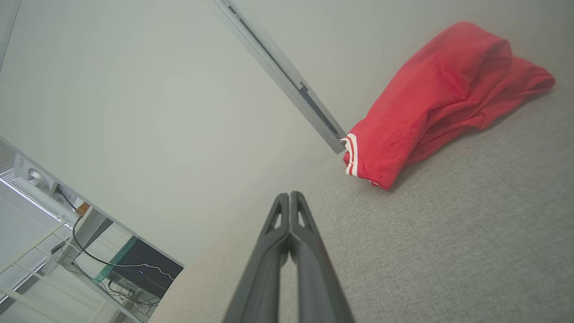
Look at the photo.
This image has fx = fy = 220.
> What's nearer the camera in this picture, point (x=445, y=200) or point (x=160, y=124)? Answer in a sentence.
The closer one is point (x=445, y=200).
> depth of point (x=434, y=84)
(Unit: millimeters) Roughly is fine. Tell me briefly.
Roughly 223 mm from the viewpoint.
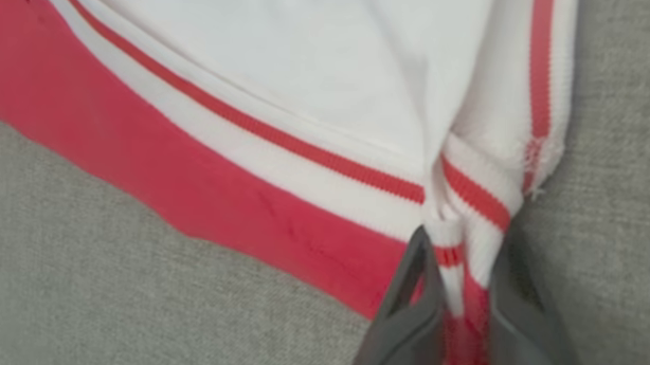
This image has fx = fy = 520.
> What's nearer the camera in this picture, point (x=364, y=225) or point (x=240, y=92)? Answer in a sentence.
The closer one is point (x=364, y=225).
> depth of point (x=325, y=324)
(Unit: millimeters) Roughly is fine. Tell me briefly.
Roughly 116 mm from the viewpoint.
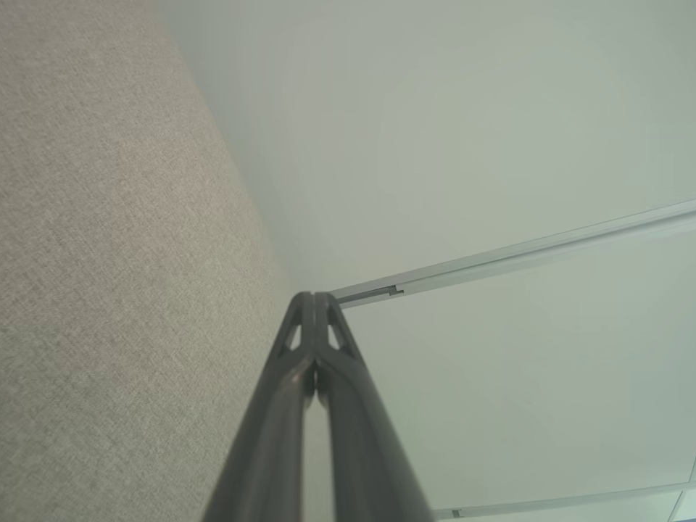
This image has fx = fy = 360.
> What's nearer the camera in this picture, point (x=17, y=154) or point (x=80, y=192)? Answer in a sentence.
The closer one is point (x=17, y=154).
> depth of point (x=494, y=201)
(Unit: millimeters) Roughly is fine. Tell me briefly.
Roughly 679 mm from the viewpoint.
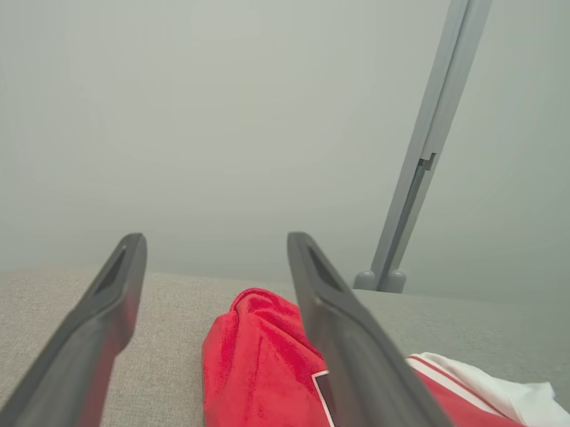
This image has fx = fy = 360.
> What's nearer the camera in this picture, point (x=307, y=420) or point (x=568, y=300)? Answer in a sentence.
The closer one is point (x=307, y=420).
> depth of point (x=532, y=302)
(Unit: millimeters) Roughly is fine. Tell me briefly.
Roughly 899 mm from the viewpoint.
